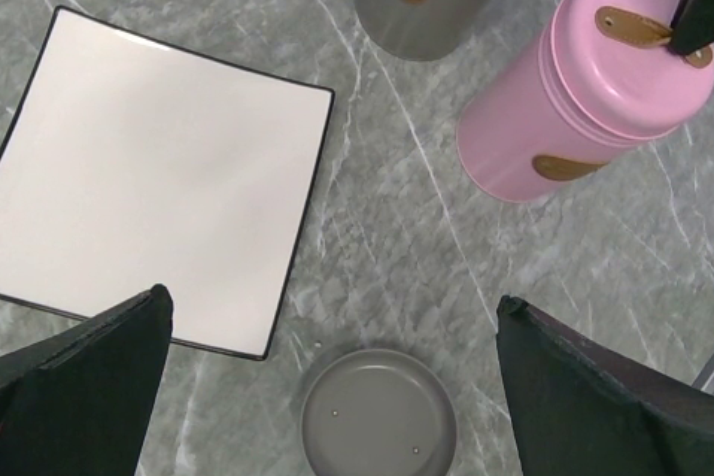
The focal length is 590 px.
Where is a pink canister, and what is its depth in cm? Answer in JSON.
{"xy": [598, 87], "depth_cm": 34.7}
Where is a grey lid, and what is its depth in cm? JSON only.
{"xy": [379, 426], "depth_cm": 42.5}
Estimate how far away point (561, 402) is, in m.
0.102
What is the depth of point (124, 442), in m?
0.120
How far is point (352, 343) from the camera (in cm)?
44.4
